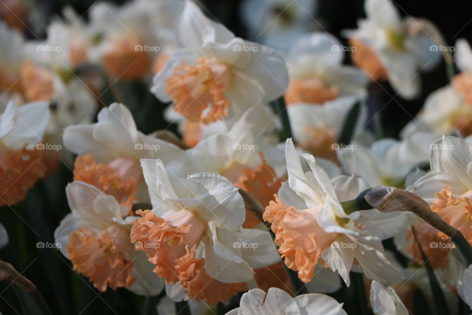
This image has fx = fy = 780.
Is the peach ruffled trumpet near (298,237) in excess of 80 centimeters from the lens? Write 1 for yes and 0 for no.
0
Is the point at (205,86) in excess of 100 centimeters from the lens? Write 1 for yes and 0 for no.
0
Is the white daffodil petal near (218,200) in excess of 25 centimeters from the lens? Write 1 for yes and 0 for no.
1
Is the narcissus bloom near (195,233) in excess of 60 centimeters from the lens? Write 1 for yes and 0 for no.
0
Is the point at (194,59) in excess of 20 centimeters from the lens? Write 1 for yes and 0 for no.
1
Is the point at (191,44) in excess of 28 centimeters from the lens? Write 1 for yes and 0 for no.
1
